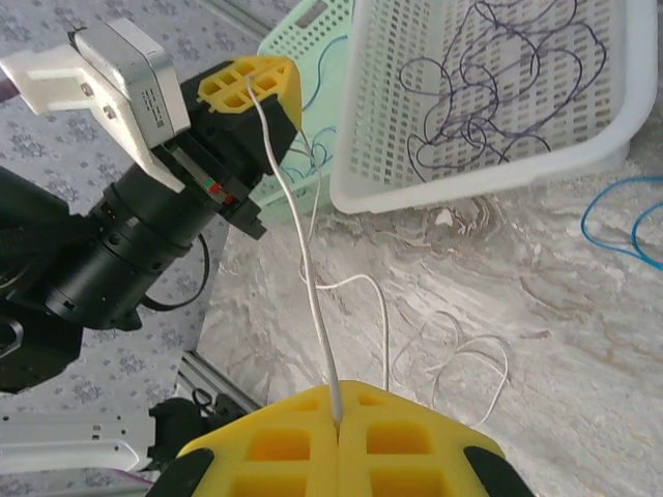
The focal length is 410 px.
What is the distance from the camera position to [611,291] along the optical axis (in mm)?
290

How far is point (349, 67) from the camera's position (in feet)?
1.410

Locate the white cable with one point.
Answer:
(310, 275)

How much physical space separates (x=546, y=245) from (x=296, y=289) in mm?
352

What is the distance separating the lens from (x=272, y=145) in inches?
9.84

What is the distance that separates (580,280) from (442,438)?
0.972ft

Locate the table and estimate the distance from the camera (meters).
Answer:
(579, 342), 0.297 meters

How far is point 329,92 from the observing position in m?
0.647

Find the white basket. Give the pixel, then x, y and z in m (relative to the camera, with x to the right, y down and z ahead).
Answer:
(497,175), at (0.108, -0.048, 0.264)

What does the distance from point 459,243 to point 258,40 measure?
2.446ft

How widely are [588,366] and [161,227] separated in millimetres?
306

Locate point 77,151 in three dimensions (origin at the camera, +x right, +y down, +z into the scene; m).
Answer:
(-0.454, -0.173, 0.711)

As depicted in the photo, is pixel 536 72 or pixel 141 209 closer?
pixel 141 209

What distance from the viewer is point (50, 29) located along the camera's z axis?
0.676 m

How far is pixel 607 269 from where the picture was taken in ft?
0.966

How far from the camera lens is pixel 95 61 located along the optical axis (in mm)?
164

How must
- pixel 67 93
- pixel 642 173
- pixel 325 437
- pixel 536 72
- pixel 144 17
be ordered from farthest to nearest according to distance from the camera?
1. pixel 144 17
2. pixel 536 72
3. pixel 642 173
4. pixel 67 93
5. pixel 325 437

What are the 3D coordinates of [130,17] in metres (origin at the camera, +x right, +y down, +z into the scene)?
(-0.378, -0.433, 0.746)

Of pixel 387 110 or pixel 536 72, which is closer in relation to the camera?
pixel 536 72

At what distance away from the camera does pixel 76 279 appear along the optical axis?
0.232m
